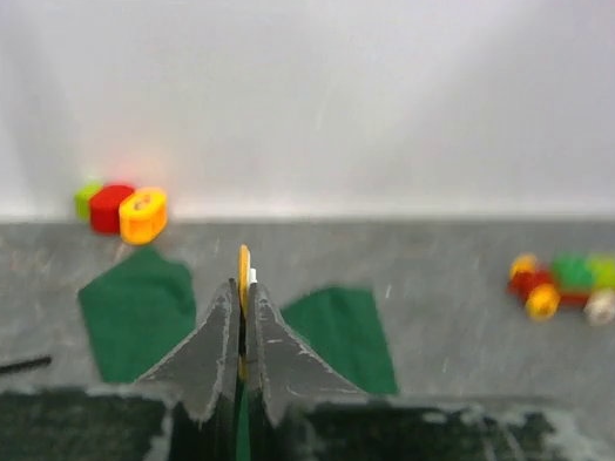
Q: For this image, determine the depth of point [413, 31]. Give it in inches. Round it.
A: 21 in.
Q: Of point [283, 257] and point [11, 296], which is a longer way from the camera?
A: Point [283, 257], by depth.
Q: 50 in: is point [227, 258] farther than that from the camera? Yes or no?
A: No.
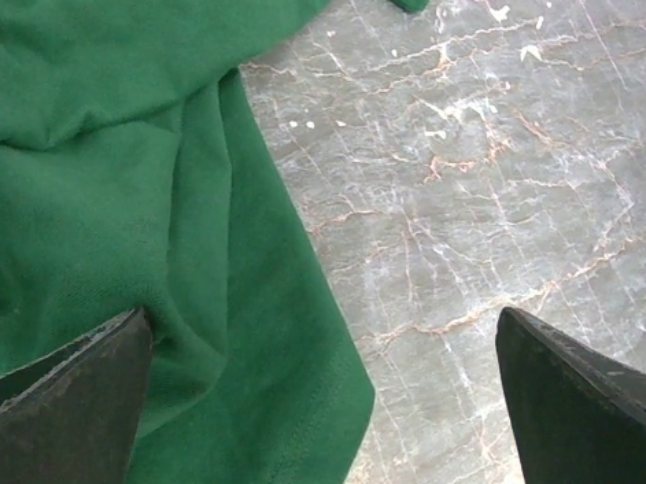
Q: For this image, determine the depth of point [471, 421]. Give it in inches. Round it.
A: 9 in.
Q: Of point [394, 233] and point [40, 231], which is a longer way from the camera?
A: Point [394, 233], by depth.
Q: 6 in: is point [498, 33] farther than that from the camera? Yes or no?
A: Yes.
